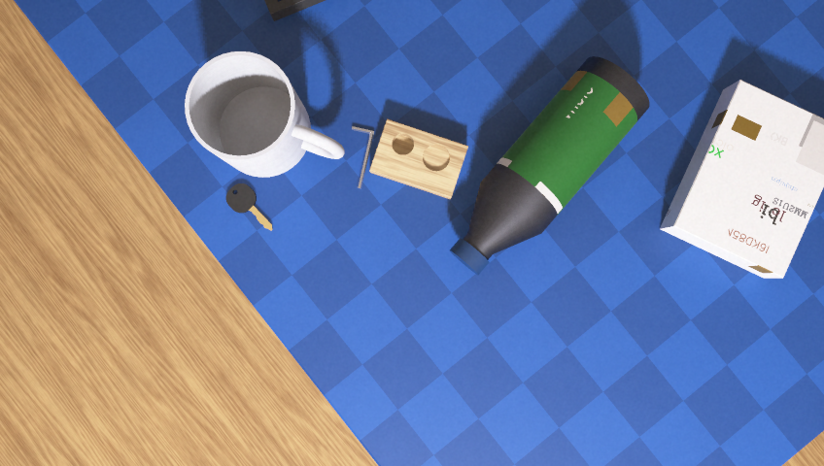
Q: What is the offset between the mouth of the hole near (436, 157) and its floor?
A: 0.004 m
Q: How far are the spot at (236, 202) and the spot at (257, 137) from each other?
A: 0.056 m
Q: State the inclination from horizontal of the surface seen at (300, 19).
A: 0°
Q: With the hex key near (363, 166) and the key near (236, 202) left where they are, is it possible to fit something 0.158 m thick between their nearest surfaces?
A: no
